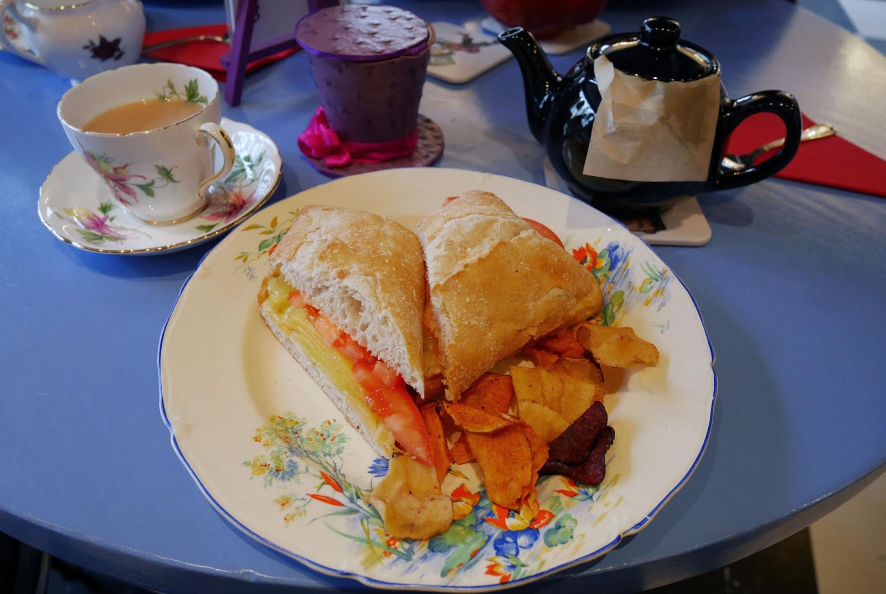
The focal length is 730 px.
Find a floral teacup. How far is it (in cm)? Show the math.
Position in the image: (155, 153)
Edges: (88, 78), (205, 193)
Apparent span = √((205 - 88)² + (193 - 78)²) = 164 px
True span ≈ 9.4 cm
Distance = focal length × true span / apparent span = 730 × 9.4 / 164 = 41.8 cm
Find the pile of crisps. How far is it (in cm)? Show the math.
Position in the image: (518, 438)
Edges: (382, 518), (648, 342)
Apparent span = √((648 - 382)² + (518 - 342)²) = 319 px
True span ≈ 14.0 cm
Distance = focal length × true span / apparent span = 730 × 14.0 / 319 = 32.0 cm
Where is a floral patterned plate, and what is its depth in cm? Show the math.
Position in the image: (131, 235)
Edges: (44, 223), (280, 175)
Apparent span = √((280 - 44)² + (223 - 175)²) = 241 px
True span ≈ 14.2 cm
Distance = focal length × true span / apparent span = 730 × 14.2 / 241 = 43.0 cm
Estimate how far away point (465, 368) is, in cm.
33.8
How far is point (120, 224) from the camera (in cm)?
42.5
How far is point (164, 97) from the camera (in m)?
0.455
